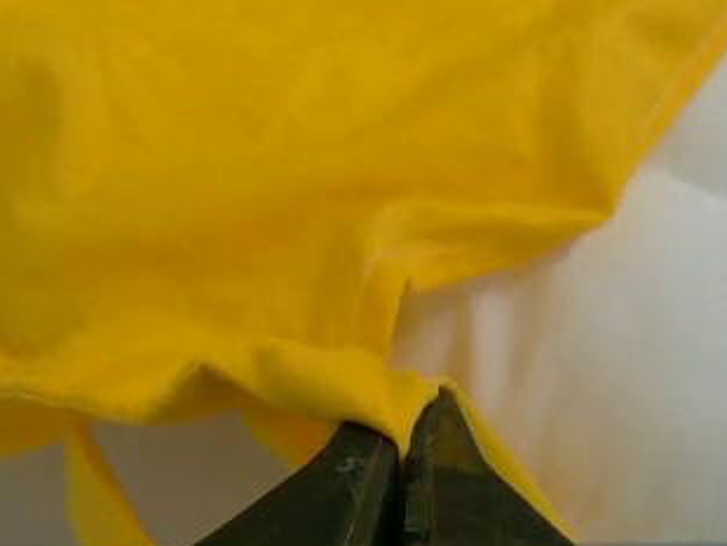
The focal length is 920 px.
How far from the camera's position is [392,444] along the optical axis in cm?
11.6

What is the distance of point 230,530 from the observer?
0.292ft

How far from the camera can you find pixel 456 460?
0.11 m

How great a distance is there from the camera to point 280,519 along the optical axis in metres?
0.09
